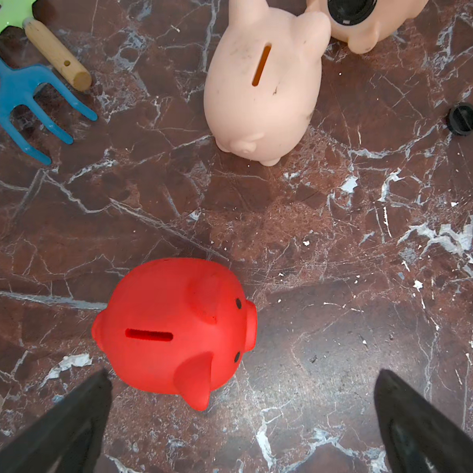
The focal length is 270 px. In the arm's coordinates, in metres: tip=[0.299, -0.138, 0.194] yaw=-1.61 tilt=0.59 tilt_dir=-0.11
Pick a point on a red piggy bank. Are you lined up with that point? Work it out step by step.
Red piggy bank: at (175, 327)
Going straight down, the gripper lands at: (234, 328)
Error right in the image ≈ -0.039 m
Error up in the image ≈ 0.003 m
Image right, in the arm's axes = (cos(yaw), sin(yaw)) = (cos(-1.61), sin(-1.61)) = (-0.039, -0.999)
Image up, in the arm's axes = (-sin(yaw), cos(yaw)) = (0.999, -0.039)
Move = error right * image right + error up * image up = -0.039 * (-0.039, -0.999) + 0.003 * (0.999, -0.039) = (0.005, 0.039) m
Goal = tip + move = (0.299, -0.138) + (0.005, 0.039) = (0.304, -0.099) m
Distance to move = sqrt(0.005^2 + 0.039^2) = 0.039 m
Lined up (within 0.02 m)? 0.039 >= 0.02, so no
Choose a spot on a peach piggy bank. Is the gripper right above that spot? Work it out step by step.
Peach piggy bank: at (264, 69)
Going straight down, the gripper lands at: (234, 328)
Error right in the image ≈ 0.021 m
Error up in the image ≈ 0.176 m
Image right, in the arm's axes = (cos(yaw), sin(yaw)) = (cos(-1.61), sin(-1.61)) = (-0.039, -0.999)
Image up, in the arm's axes = (-sin(yaw), cos(yaw)) = (0.999, -0.039)
Move = error right * image right + error up * image up = 0.021 * (-0.039, -0.999) + 0.176 * (0.999, -0.039) = (0.175, -0.028) m
Goal = tip + move = (0.299, -0.138) + (0.175, -0.028) = (0.474, -0.166) m
Distance to move = sqrt(0.175^2 + (-0.028)^2) = 0.177 m
Lined up (within 0.02 m)? 0.177 >= 0.02, so no
